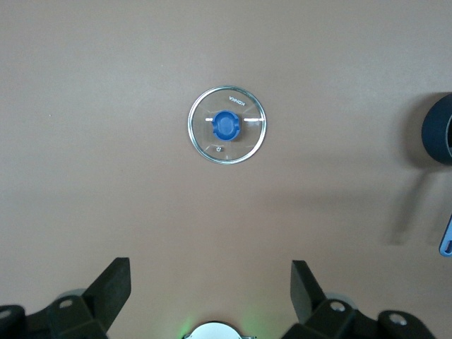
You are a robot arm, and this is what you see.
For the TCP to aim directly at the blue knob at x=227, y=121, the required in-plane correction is 1 cm to the right and 13 cm up.
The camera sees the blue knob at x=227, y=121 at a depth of 55 cm.
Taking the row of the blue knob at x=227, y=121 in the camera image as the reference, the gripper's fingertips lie below it.
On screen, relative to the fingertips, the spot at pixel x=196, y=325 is lower.
